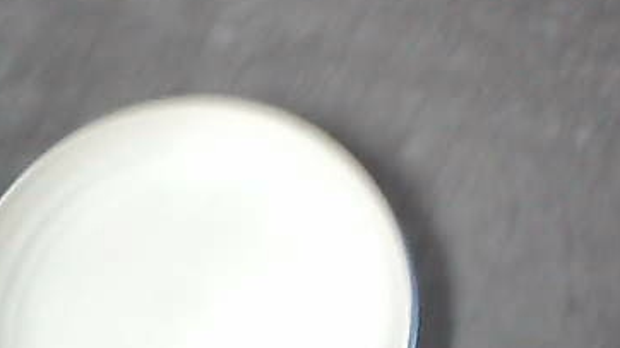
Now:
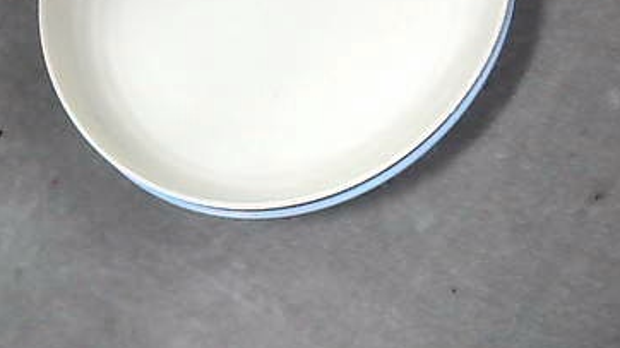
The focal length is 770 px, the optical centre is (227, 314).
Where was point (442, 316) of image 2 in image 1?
out of view
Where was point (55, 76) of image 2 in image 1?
out of view
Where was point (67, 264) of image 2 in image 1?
out of view
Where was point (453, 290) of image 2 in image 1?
out of view
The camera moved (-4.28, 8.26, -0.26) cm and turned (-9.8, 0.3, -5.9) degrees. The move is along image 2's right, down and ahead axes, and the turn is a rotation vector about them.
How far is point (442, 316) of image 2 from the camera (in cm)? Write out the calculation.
Match in image 1: out of view, so can't triangulate
Depth by eye ≈ 31.2 cm
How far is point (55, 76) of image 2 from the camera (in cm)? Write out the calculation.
Match in image 1: out of view, so can't triangulate
Depth by eye ≈ 34.9 cm
